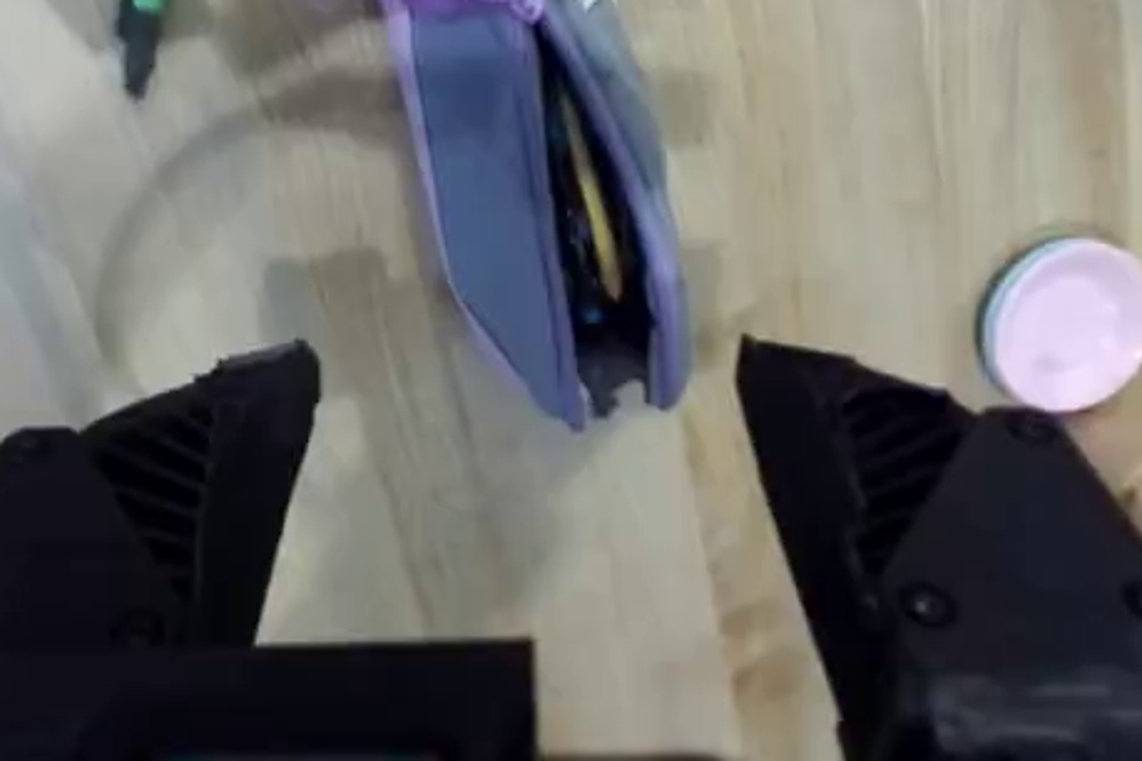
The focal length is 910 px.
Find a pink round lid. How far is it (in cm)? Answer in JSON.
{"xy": [1068, 327], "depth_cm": 42.0}
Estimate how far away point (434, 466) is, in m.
0.404
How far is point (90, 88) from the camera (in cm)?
34.7
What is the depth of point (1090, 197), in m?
0.416
